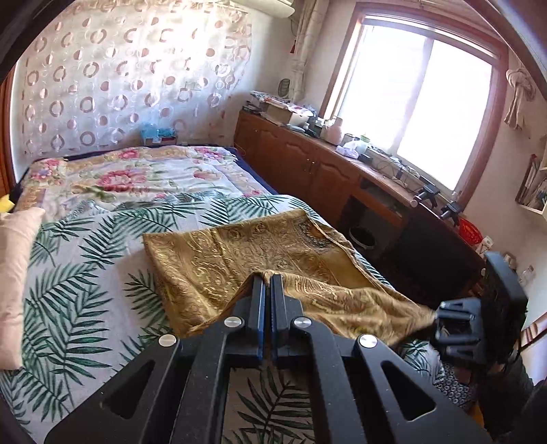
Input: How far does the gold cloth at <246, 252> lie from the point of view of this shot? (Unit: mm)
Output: 278 mm
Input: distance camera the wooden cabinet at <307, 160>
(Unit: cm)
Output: 145.7 cm
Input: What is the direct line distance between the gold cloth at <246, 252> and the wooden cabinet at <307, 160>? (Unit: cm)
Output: 133.1 cm
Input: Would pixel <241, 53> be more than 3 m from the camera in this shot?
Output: no
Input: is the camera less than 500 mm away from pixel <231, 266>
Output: yes
